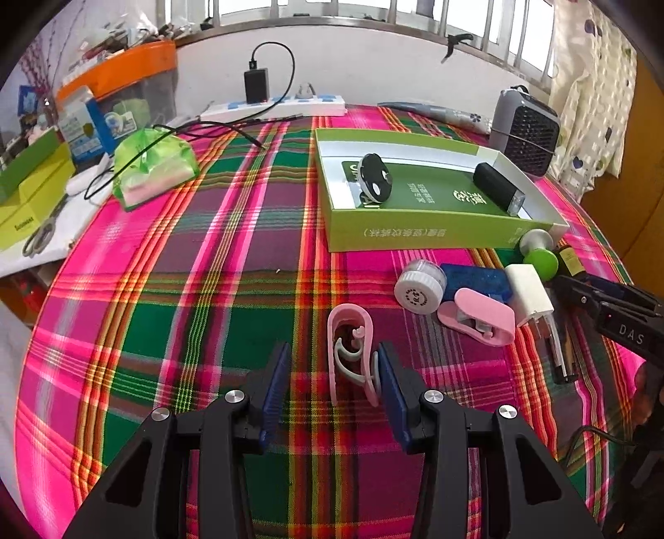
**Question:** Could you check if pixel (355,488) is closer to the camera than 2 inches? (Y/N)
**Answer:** N

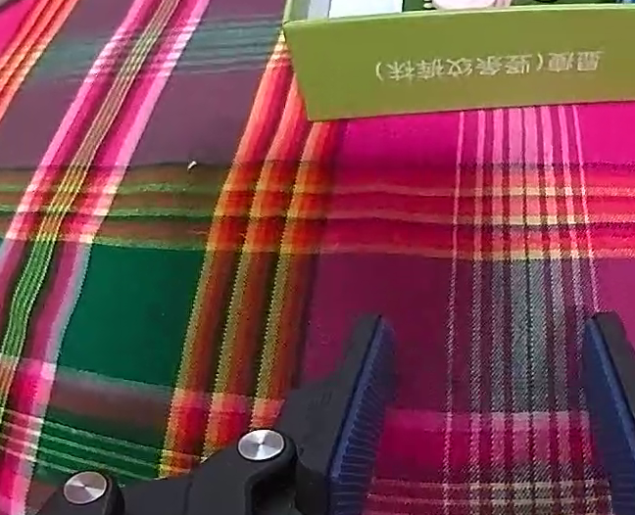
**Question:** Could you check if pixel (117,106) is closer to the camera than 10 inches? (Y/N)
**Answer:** Y

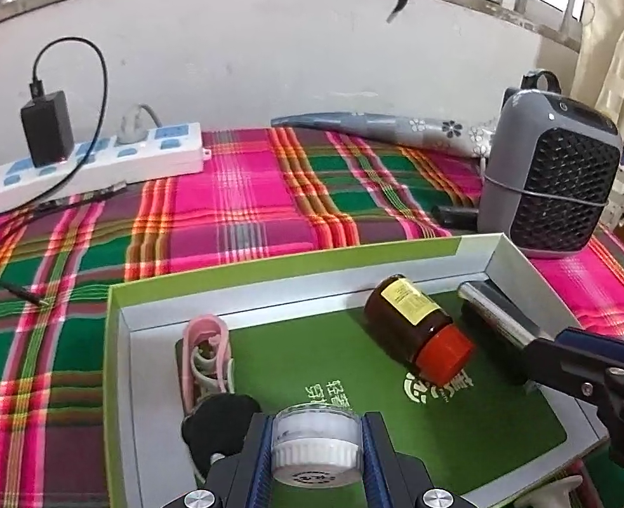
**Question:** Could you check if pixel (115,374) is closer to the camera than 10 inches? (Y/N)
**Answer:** Y

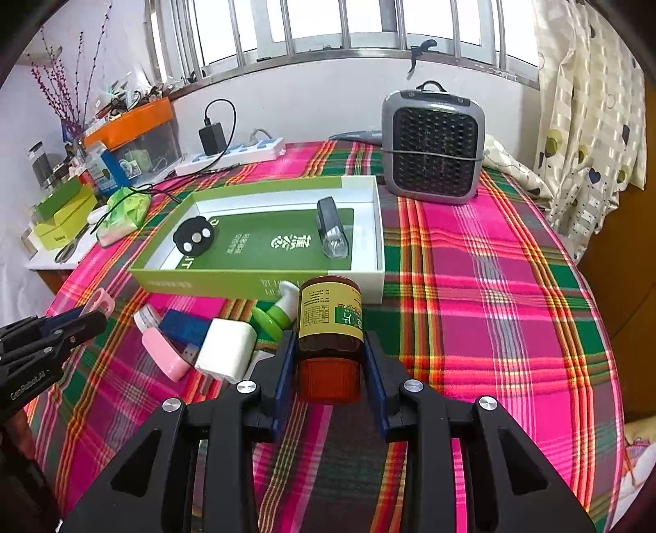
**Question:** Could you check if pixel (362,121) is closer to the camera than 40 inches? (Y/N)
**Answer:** Y

